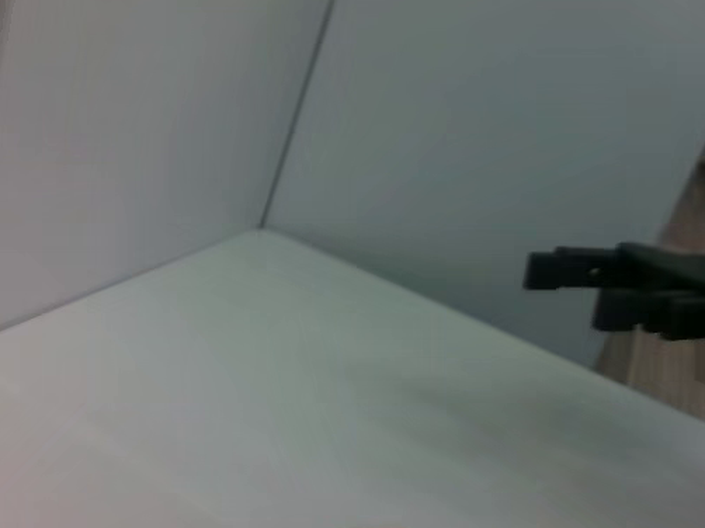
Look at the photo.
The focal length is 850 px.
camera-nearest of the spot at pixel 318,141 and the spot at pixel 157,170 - the spot at pixel 157,170
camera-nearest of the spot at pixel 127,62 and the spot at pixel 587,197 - the spot at pixel 127,62
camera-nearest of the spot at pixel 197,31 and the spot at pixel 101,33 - the spot at pixel 101,33
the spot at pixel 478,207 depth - 828 millimeters
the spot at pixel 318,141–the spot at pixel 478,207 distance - 169 millimeters
